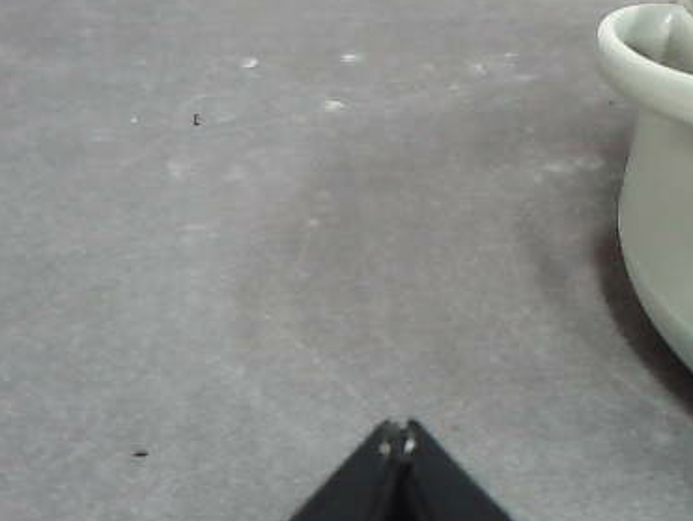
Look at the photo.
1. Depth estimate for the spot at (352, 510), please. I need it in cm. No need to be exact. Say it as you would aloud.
Ten centimetres.
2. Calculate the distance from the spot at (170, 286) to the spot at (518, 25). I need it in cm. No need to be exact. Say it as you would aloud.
Thirty-six centimetres.
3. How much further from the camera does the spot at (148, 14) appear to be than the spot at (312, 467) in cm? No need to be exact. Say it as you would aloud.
Thirty-seven centimetres.
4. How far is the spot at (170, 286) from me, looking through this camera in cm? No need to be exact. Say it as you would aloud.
Thirty-five centimetres.
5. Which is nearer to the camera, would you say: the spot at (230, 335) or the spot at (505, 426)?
The spot at (505, 426).
